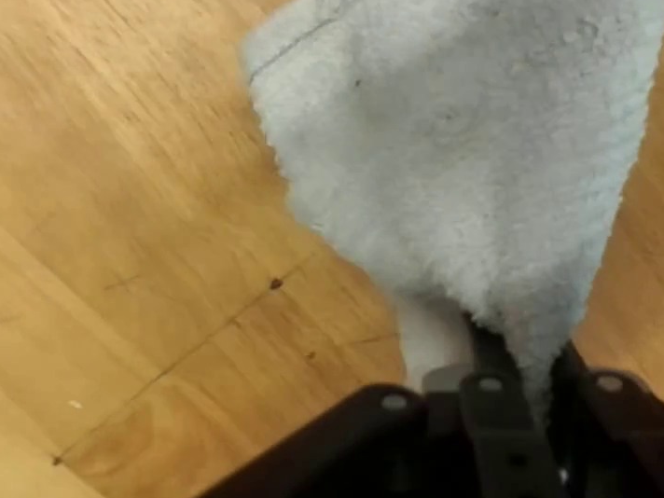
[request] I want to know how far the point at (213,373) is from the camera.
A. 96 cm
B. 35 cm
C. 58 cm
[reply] B
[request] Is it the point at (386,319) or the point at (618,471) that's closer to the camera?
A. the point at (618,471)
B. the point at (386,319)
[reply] A
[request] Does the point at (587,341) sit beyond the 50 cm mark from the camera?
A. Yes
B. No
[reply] B
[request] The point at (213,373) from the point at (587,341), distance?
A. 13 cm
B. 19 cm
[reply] B
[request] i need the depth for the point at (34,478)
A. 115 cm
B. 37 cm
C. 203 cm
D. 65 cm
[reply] B
